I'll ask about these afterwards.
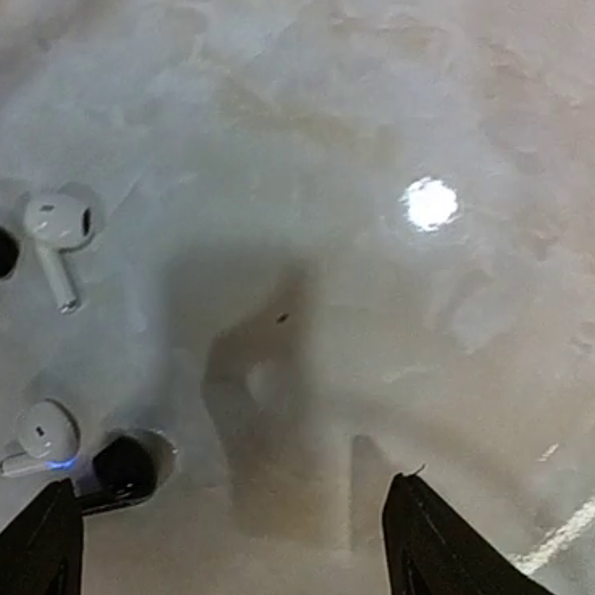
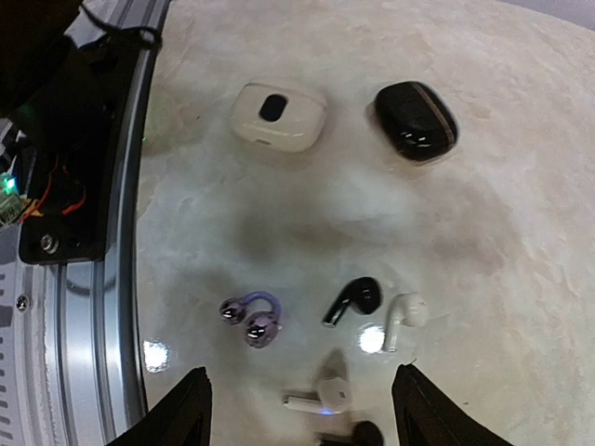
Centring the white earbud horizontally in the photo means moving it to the left.
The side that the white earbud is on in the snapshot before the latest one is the left.
